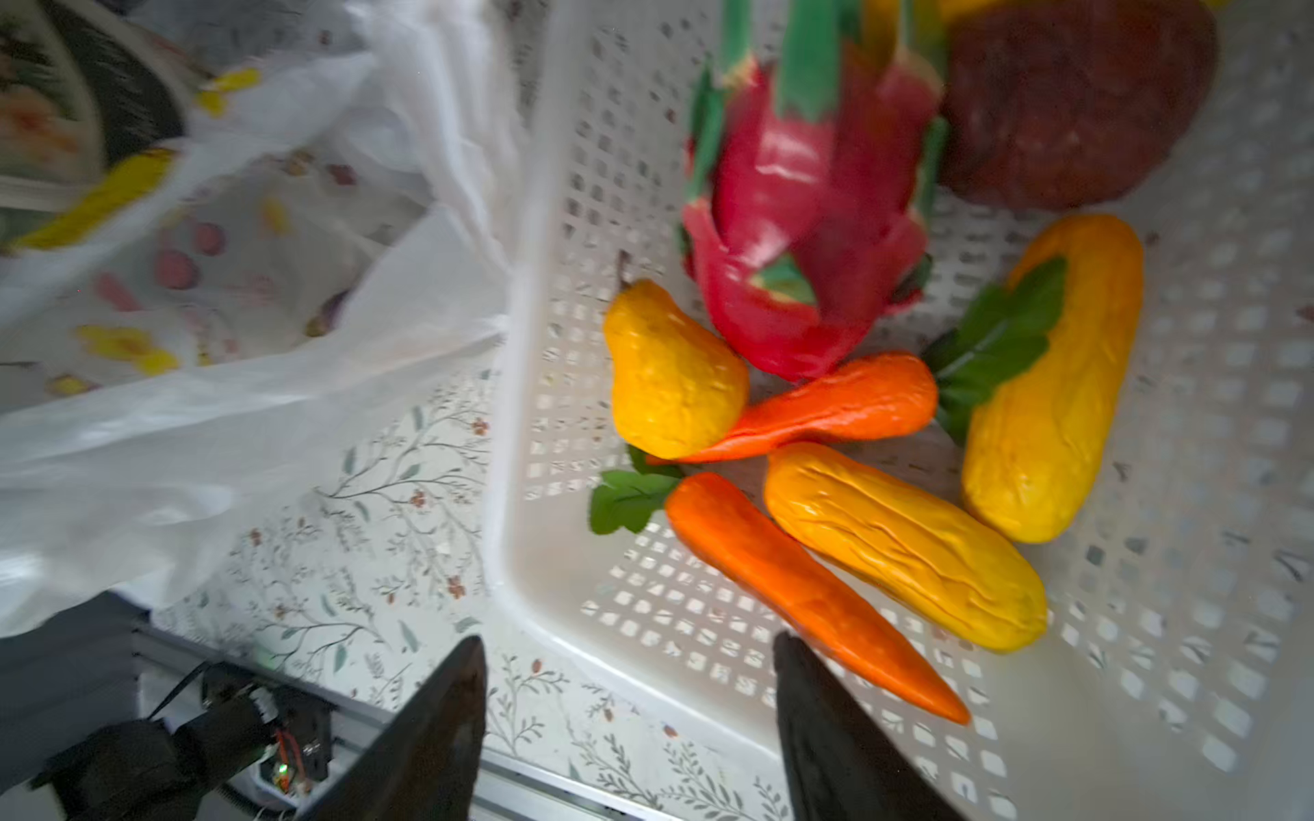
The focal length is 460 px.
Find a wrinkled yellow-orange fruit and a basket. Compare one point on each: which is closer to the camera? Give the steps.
Wrinkled yellow-orange fruit: pixel (878, 525), depth ≈ 19.3 cm
Basket: pixel (1152, 713), depth ≈ 15.5 cm
Compare the depths: 15.5 < 19.3
Closer: basket
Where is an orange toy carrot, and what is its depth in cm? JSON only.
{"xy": [732, 537], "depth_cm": 21.7}
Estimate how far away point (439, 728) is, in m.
0.072
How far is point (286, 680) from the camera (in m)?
0.466
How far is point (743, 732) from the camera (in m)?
0.166
